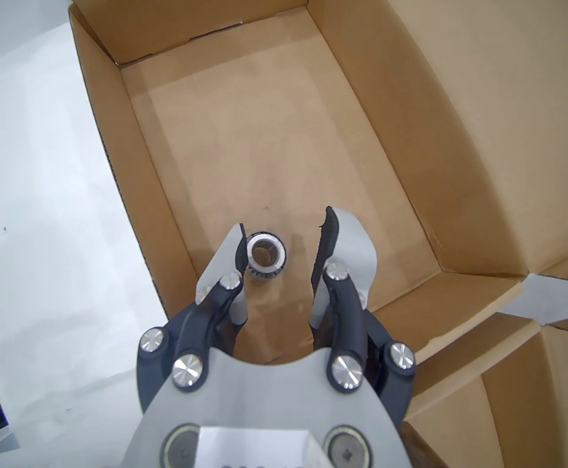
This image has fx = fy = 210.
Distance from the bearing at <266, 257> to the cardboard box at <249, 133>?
~11.0 centimetres
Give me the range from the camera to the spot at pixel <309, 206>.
~18.4 centimetres
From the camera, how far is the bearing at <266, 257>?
~17.6 centimetres
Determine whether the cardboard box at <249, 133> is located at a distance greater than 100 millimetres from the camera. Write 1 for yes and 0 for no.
1
